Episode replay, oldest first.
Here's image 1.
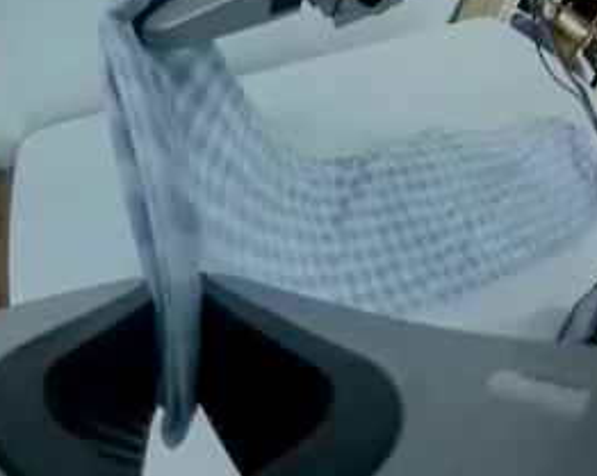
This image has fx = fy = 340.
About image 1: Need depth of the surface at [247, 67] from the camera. 0.553 m
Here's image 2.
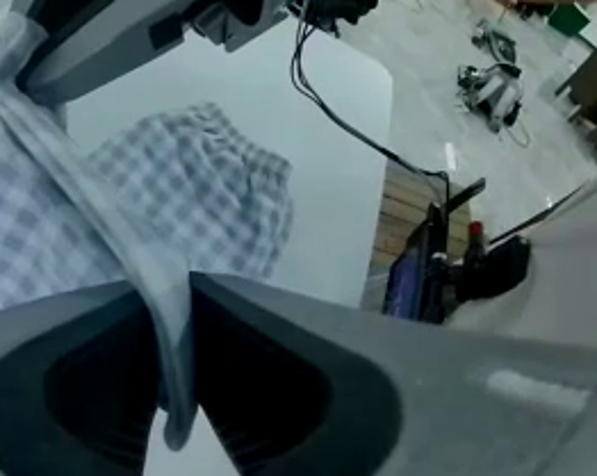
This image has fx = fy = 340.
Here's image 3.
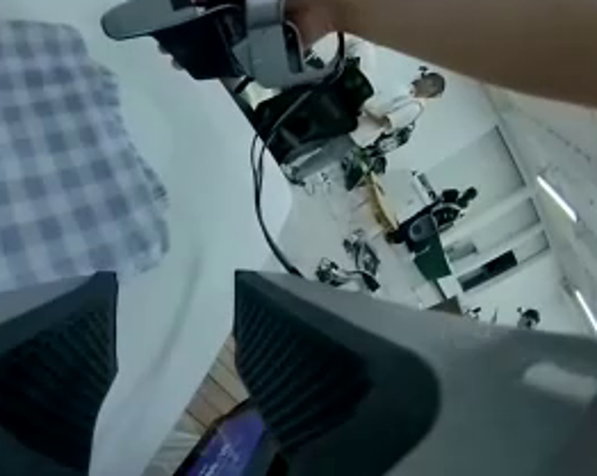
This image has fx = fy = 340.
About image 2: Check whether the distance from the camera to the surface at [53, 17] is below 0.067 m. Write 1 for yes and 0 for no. 0
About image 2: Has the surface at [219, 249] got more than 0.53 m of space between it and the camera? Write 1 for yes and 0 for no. 0
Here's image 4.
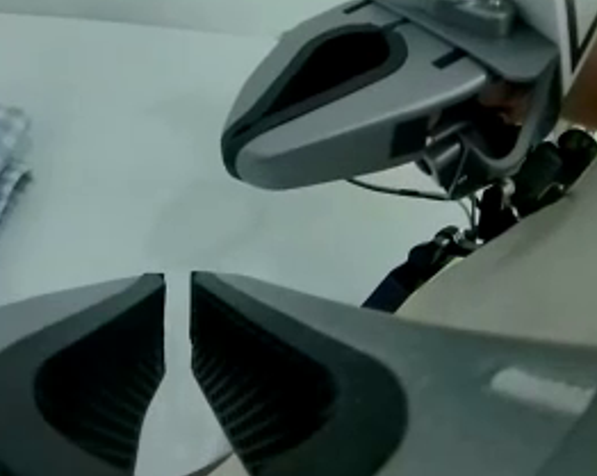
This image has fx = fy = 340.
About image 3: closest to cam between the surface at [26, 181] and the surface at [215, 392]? the surface at [26, 181]
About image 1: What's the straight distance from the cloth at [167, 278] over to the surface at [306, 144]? 0.403 m
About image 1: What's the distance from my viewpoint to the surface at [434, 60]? 0.643 m
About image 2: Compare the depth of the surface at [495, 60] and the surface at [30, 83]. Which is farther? the surface at [495, 60]
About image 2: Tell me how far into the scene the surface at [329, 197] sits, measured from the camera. 0.414 m
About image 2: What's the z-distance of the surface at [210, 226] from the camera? 0.336 m
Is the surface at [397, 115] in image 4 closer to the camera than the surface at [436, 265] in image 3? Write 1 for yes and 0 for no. 1
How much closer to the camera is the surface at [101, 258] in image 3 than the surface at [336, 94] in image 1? 0.343 m
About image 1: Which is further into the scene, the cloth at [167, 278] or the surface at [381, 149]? the surface at [381, 149]
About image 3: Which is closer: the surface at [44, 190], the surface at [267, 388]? the surface at [267, 388]
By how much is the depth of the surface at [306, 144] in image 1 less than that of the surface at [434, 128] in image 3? 4.680 m
